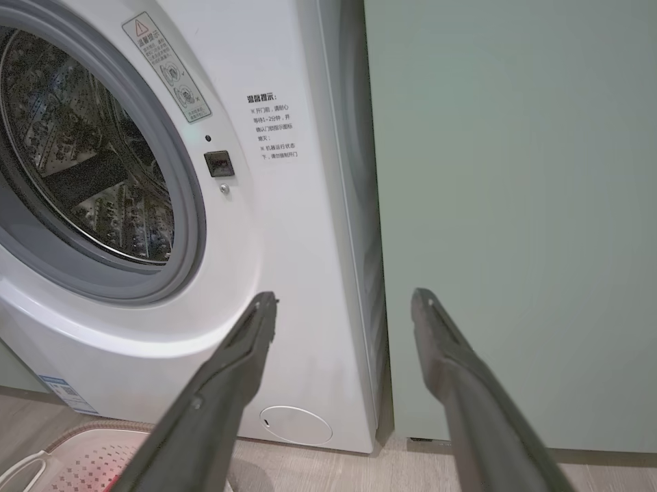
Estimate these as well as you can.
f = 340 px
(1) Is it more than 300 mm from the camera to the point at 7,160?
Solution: yes
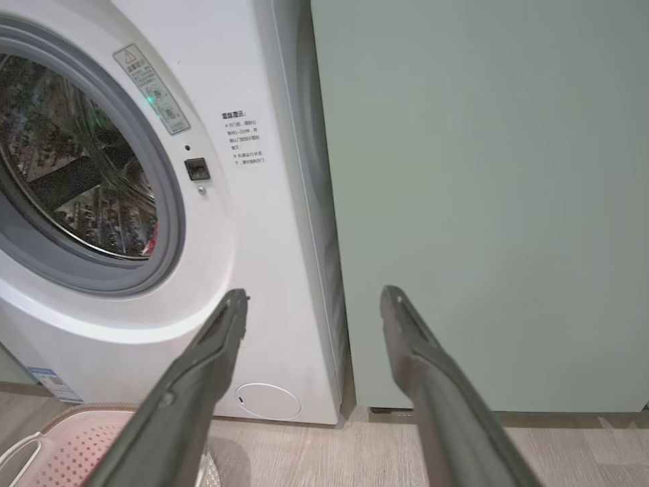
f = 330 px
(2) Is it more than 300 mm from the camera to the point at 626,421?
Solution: yes
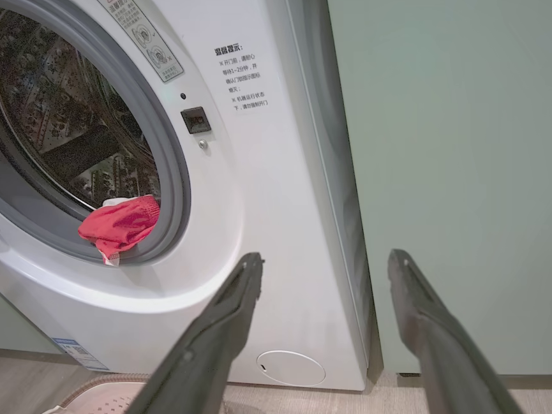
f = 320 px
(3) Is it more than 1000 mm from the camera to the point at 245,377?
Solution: no
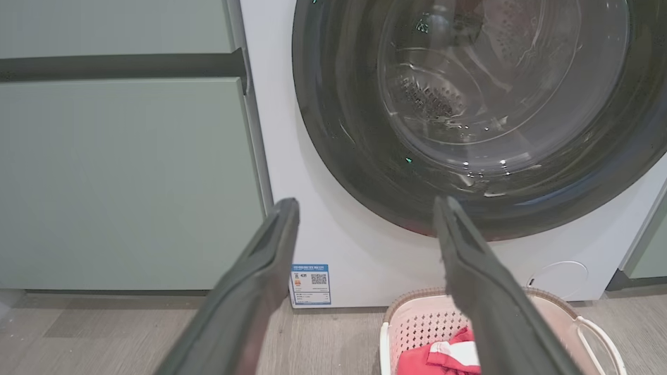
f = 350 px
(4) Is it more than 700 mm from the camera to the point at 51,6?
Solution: no
